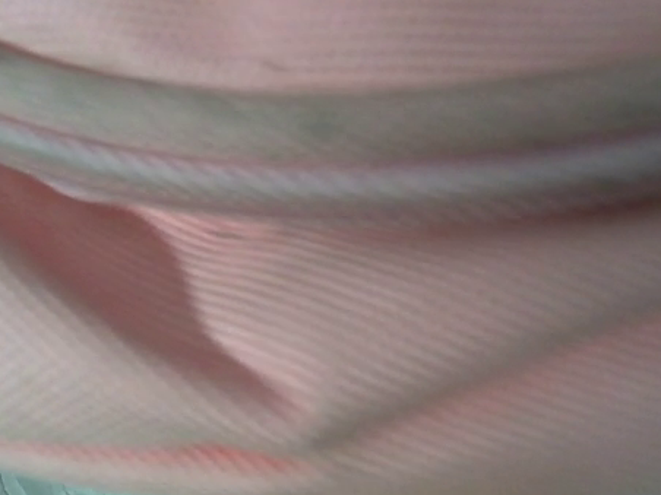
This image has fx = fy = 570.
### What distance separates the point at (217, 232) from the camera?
6.6 centimetres.

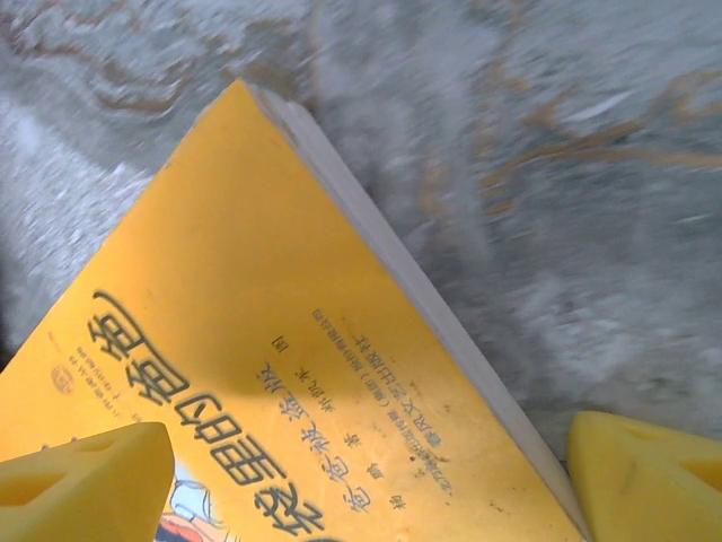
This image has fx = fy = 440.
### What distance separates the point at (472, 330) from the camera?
9.7 centimetres.

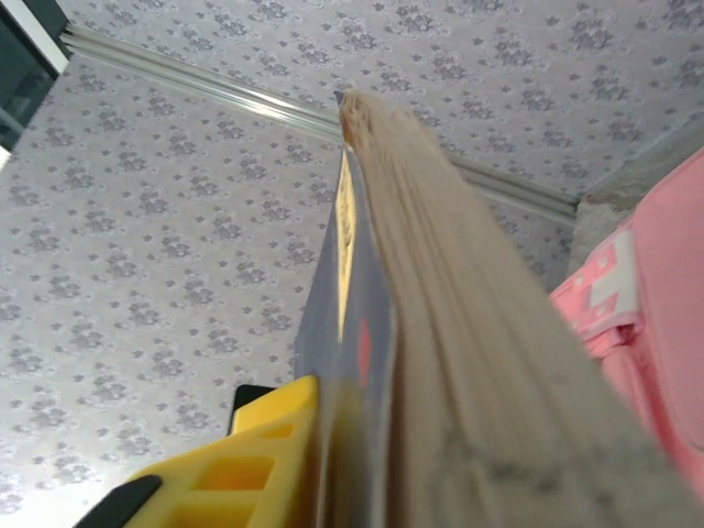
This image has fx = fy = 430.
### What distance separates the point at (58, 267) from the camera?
66.5 centimetres.

